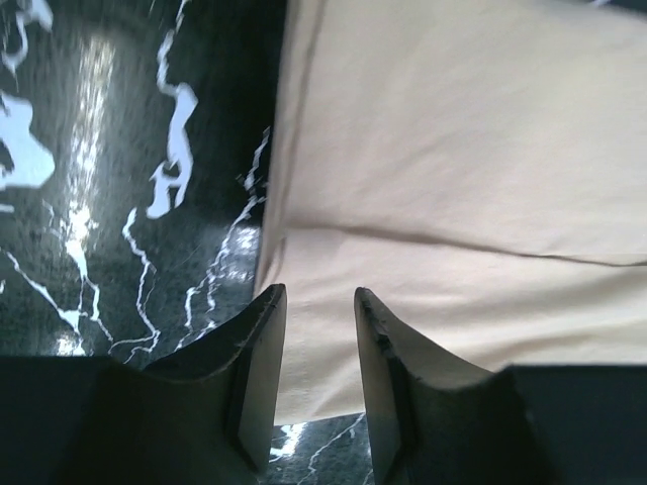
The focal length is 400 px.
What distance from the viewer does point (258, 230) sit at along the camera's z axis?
0.173 metres

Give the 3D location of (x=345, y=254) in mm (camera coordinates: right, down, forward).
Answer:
(10, 4, 190)

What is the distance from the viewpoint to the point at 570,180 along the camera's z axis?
0.666 ft

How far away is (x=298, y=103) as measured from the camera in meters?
0.152

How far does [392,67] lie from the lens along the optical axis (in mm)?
154

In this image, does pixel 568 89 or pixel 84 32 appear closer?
pixel 84 32

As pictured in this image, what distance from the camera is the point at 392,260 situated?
199 mm

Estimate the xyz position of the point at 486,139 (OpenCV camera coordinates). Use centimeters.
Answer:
(7.4, -4.9, 18.0)

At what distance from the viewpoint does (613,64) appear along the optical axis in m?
0.177

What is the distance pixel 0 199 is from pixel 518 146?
21.6cm

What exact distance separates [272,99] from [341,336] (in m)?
0.128

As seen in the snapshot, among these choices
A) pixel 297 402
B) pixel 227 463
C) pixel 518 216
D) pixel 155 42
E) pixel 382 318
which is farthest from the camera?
pixel 297 402

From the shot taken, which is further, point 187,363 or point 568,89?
point 568,89

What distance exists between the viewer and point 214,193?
160 millimetres

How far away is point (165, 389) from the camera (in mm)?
43

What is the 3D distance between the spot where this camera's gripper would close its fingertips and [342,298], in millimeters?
55

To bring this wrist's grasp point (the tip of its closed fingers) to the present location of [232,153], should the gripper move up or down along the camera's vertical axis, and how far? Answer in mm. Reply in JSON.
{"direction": "up", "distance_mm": 56}

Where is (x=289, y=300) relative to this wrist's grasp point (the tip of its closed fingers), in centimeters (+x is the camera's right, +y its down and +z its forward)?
(-1.6, 0.8, 4.6)

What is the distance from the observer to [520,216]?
0.206 m

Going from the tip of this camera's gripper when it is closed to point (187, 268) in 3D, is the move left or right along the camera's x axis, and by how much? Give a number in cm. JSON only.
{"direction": "left", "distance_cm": 5.9}

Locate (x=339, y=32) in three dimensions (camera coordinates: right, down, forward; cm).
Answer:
(0.5, -7.8, 14.3)

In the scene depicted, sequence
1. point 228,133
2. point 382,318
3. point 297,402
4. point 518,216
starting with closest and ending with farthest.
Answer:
point 382,318, point 228,133, point 518,216, point 297,402

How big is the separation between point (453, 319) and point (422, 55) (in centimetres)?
14.6

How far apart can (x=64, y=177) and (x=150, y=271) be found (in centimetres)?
4.9

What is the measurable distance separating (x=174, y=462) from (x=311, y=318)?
15.1 centimetres

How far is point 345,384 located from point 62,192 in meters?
0.175

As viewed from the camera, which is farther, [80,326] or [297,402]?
[297,402]
